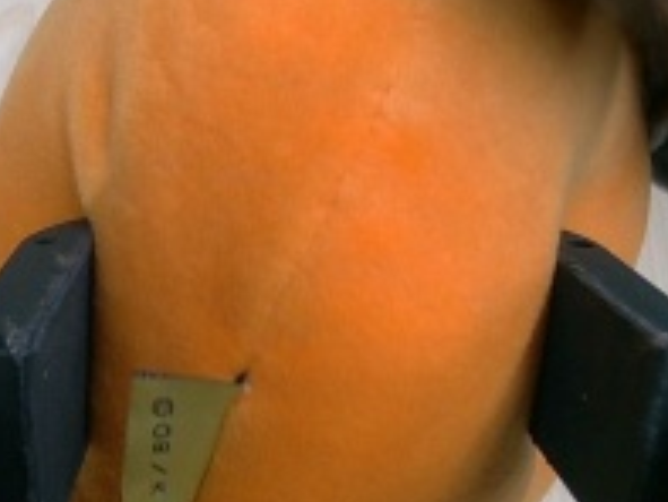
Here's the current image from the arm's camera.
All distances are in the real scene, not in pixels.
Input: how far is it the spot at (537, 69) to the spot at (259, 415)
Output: 4.9cm
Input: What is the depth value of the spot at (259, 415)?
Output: 7.8cm
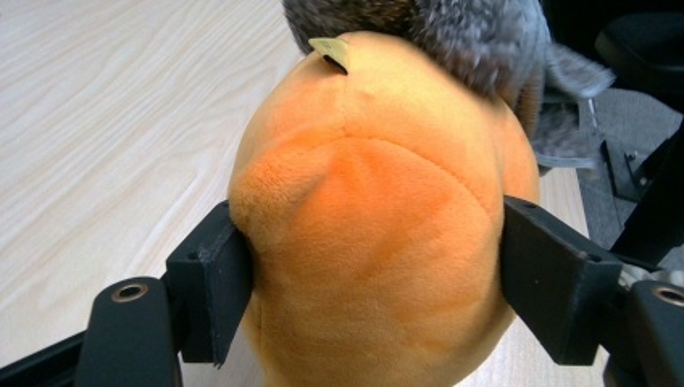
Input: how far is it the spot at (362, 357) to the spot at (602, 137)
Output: 158.5cm
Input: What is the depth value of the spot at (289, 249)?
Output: 7.6cm
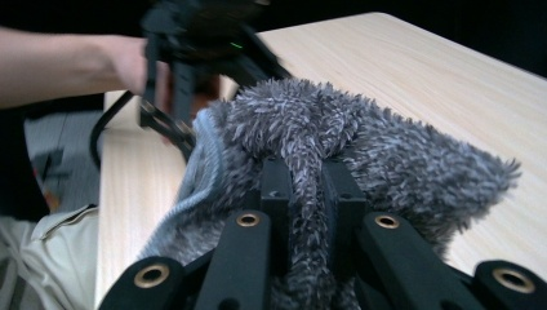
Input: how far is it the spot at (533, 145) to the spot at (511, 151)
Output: 3.0cm
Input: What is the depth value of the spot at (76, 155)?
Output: 134.3cm
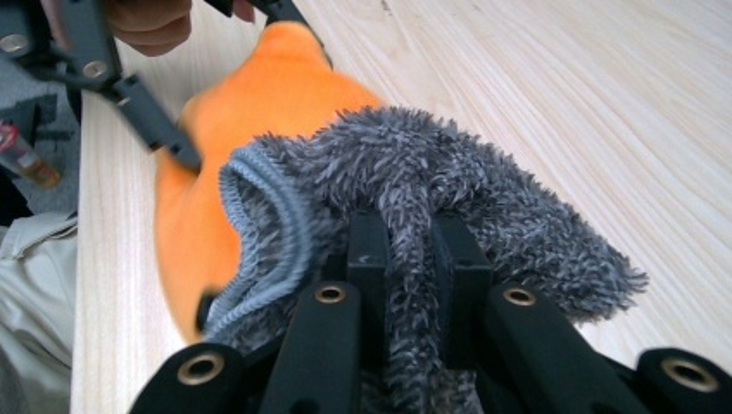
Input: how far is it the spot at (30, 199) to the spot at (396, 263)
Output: 133.9cm
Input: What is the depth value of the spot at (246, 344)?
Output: 8.5cm
